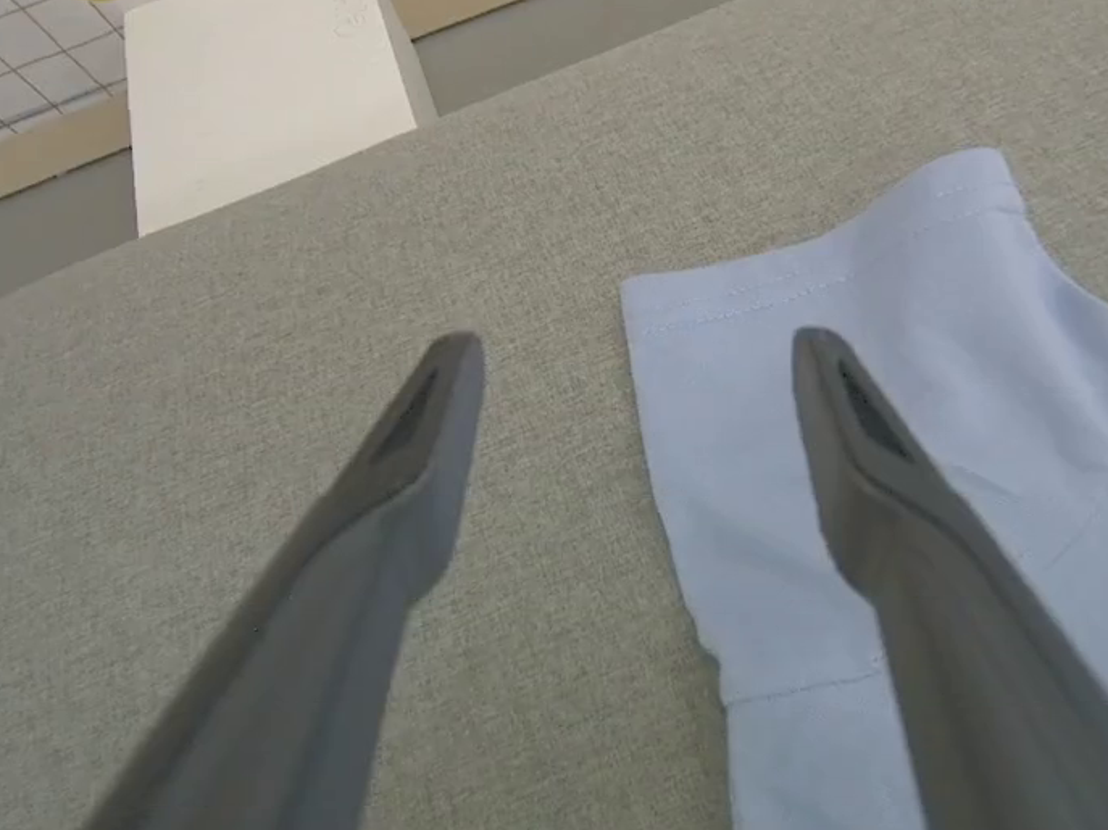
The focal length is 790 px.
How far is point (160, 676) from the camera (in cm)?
19.9
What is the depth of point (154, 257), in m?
0.274
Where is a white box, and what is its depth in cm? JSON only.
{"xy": [276, 73], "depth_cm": 60.2}
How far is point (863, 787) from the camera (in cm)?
16.5
